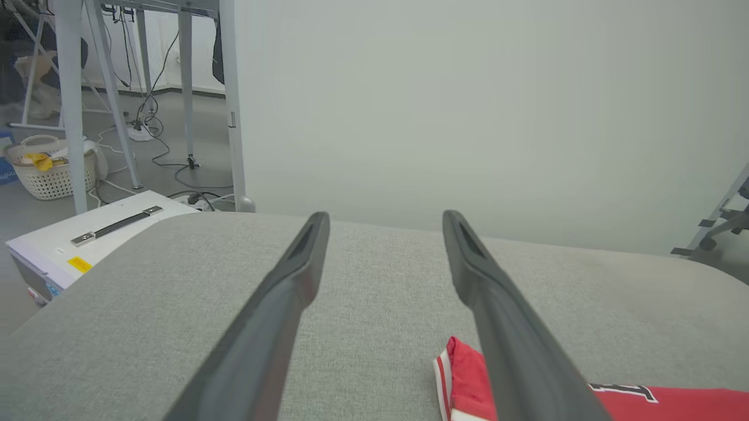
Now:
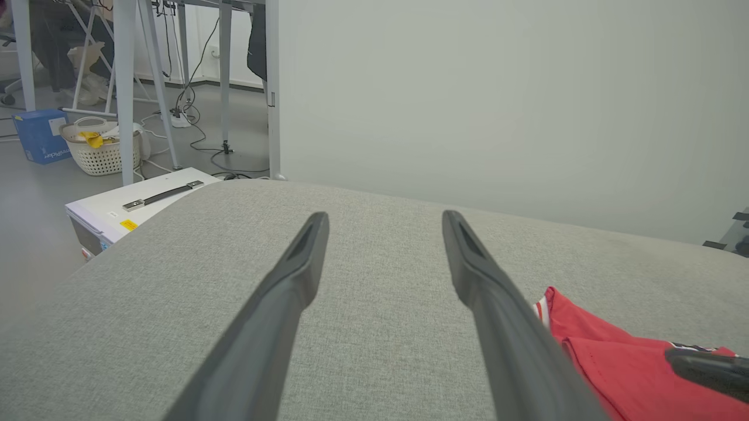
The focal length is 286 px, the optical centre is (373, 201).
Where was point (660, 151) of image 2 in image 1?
[628, 165]
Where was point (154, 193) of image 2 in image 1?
[107, 223]
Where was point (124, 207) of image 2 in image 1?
[72, 242]
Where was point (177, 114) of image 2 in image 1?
[137, 127]
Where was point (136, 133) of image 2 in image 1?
[88, 153]
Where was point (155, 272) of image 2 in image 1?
[88, 349]
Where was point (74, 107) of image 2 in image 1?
[23, 122]
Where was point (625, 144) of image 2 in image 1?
[594, 160]
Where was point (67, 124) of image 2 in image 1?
[13, 144]
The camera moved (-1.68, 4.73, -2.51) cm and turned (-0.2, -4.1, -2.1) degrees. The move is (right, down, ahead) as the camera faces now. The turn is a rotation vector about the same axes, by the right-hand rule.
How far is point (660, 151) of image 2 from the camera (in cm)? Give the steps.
Match in image 1: (628, 165)
Lens distortion: too large to triangulate
Depth by eye ~ 56.6 cm
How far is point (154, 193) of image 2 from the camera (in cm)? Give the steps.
Match in image 1: (107, 223)
Lens distortion: too large to triangulate
Depth by eye ~ 67.7 cm
